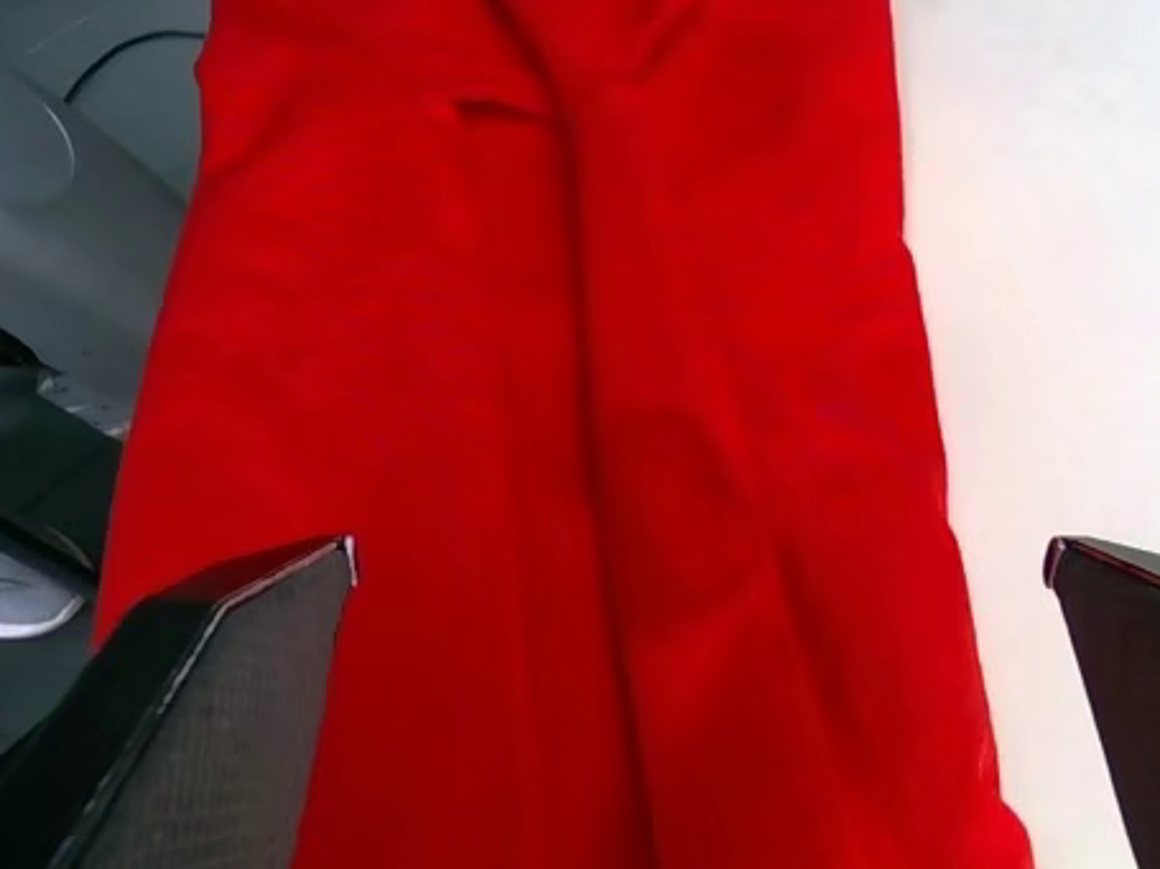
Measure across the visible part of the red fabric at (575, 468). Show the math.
True span: about 15.2 cm
Endpoints: (126, 468), (942, 468)
Apparent span = 942 - 126 = 816 px
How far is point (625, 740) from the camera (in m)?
0.165
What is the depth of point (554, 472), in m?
0.189
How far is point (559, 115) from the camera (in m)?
0.233
